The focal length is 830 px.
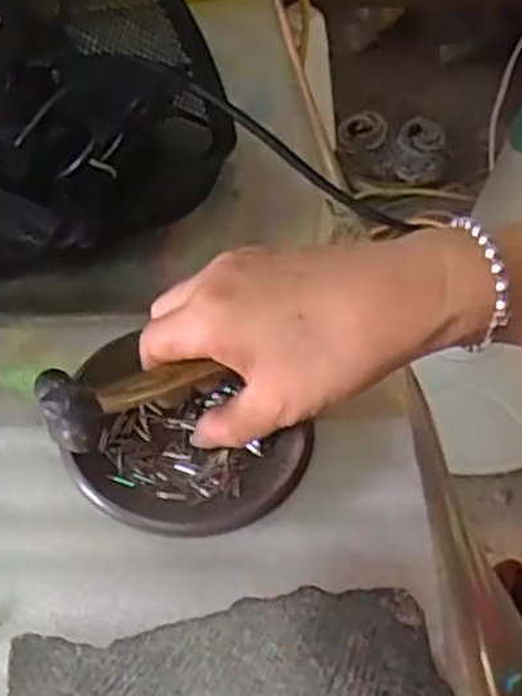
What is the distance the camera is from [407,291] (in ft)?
1.066

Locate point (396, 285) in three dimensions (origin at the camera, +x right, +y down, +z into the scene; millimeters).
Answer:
(50, -23, 326)

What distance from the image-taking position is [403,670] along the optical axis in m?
0.282

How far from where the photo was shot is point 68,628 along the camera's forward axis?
12.84 inches

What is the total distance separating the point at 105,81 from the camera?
0.474 m

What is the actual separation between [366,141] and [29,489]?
3.453ft

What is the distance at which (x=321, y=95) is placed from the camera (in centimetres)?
108.4

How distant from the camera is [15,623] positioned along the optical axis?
0.327m

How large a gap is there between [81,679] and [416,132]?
1.164 metres

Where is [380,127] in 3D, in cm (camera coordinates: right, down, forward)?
(17.3, -32.5, 131.3)

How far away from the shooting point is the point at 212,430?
34.1 cm

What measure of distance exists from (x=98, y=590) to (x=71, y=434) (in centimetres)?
7.3

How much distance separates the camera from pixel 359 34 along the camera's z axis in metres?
1.596

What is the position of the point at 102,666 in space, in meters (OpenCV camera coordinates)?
(-0.054, 0.108, 0.269)

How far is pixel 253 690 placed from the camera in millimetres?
271

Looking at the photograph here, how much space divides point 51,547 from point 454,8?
1.287 metres

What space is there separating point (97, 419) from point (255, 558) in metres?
0.091

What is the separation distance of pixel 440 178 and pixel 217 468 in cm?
103.9
